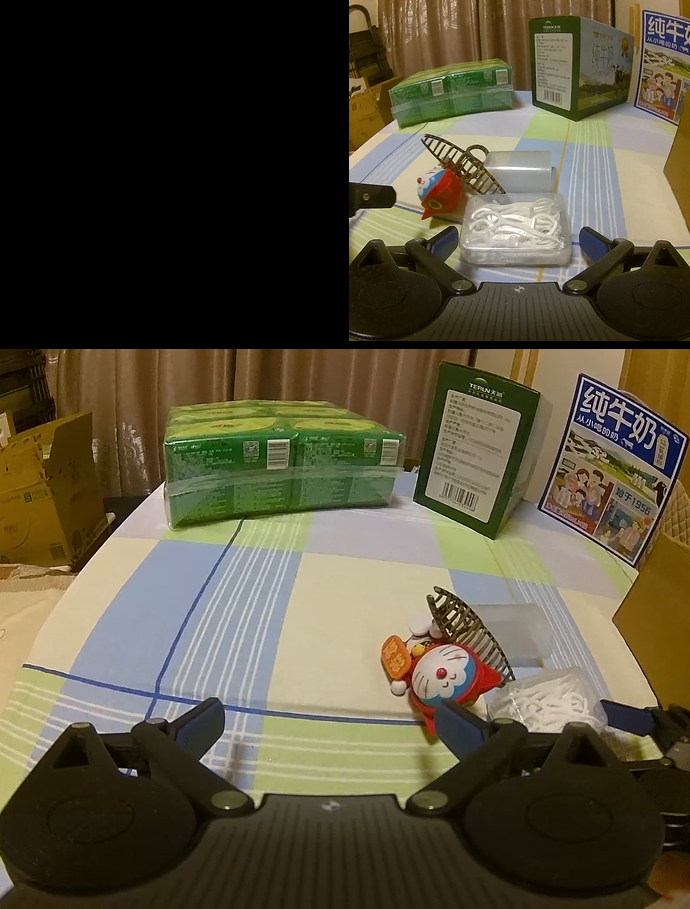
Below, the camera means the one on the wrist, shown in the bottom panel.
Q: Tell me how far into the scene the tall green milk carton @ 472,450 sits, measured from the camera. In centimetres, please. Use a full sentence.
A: From the lens, the tall green milk carton @ 472,450 is about 34.4 centimetres away.
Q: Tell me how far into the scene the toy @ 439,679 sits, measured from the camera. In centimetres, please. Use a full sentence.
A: From the lens, the toy @ 439,679 is about 18.0 centimetres away.
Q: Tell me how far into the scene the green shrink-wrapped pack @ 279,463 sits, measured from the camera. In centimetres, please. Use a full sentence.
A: From the lens, the green shrink-wrapped pack @ 279,463 is about 30.6 centimetres away.
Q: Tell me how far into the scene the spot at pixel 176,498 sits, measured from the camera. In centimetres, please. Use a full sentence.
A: From the lens, the spot at pixel 176,498 is about 28.5 centimetres away.
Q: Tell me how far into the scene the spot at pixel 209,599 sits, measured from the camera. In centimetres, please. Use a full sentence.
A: From the lens, the spot at pixel 209,599 is about 25.0 centimetres away.
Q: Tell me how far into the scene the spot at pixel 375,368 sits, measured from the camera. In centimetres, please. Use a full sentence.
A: From the lens, the spot at pixel 375,368 is about 97.8 centimetres away.
